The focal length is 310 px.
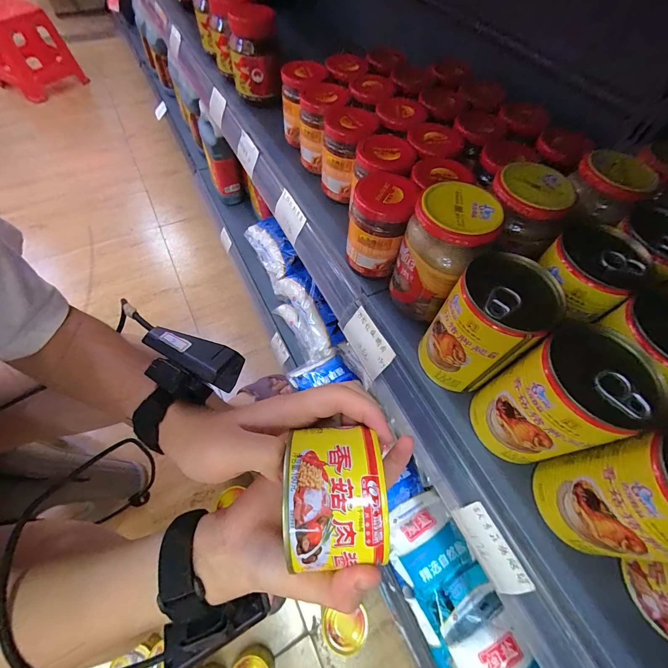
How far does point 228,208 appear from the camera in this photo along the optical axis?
0.931 meters

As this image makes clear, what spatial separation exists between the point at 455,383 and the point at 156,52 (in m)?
1.649

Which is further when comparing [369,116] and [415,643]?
[415,643]

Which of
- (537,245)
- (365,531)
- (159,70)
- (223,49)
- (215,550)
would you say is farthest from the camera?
(159,70)

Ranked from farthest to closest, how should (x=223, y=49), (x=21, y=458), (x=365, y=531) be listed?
(x=223, y=49)
(x=21, y=458)
(x=365, y=531)

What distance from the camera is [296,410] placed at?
183mm

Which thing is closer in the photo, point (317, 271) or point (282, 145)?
point (317, 271)

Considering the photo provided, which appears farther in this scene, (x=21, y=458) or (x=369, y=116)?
(x=21, y=458)

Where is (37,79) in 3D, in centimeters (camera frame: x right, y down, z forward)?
(-141.9, -122.0, 150.4)

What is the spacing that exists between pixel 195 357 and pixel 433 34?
0.453m

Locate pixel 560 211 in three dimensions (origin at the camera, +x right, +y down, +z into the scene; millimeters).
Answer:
(191, -104, 266)

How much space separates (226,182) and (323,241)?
27.01 inches

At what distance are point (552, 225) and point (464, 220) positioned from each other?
94 millimetres

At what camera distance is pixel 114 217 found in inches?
45.51

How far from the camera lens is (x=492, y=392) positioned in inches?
10.06

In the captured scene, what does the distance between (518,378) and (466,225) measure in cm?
12.1

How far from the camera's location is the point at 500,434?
0.825 feet

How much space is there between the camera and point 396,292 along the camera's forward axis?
33.1 cm

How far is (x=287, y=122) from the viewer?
1.525ft

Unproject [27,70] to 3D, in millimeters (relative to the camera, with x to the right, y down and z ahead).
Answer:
(-1466, -1261, 1500)

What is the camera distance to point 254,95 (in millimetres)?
531

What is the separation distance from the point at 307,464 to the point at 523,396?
15.8 centimetres

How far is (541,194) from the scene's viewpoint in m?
0.279
